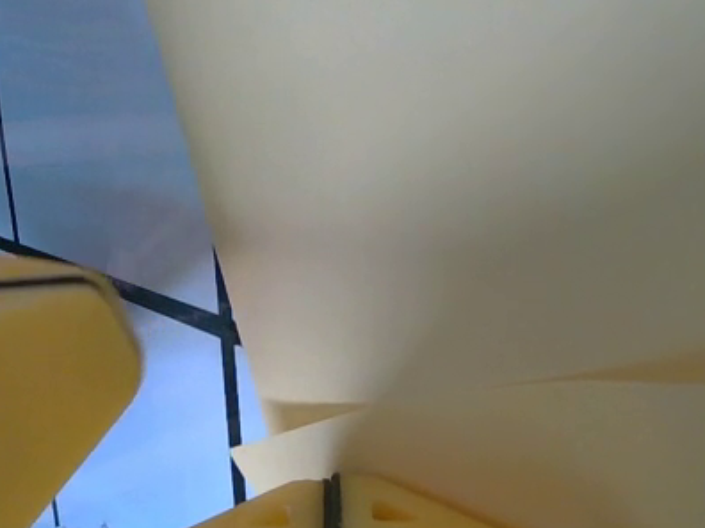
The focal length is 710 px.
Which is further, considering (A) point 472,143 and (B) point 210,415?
(B) point 210,415

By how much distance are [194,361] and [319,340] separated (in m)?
0.04

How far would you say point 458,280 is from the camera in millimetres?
74

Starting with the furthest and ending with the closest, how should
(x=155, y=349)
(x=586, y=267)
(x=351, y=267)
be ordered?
(x=155, y=349)
(x=351, y=267)
(x=586, y=267)

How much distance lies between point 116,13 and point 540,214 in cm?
8.9

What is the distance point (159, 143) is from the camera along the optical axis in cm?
11.8

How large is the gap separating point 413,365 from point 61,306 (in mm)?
41

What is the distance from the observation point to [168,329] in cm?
12.8

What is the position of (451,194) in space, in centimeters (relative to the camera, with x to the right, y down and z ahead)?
(1.0, -0.7, 7.3)

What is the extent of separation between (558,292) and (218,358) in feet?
0.22

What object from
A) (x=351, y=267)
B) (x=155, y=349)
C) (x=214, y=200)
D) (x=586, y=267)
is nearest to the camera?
(x=586, y=267)

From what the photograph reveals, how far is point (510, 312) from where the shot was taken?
2.76 inches

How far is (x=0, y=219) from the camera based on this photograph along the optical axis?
18.9cm

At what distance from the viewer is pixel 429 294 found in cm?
7.8

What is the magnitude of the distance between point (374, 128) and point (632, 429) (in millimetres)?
41

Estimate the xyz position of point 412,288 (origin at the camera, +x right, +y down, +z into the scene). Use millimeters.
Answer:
(7, 3, 79)

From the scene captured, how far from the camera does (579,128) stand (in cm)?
6.2

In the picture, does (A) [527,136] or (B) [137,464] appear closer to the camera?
(A) [527,136]

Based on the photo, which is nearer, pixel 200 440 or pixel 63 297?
pixel 63 297

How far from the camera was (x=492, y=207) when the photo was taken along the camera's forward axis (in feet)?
0.23

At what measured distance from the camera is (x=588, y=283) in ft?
0.21

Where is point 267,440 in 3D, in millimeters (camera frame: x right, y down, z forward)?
(-13, 27, 108)

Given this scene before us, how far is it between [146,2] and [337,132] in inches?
1.98
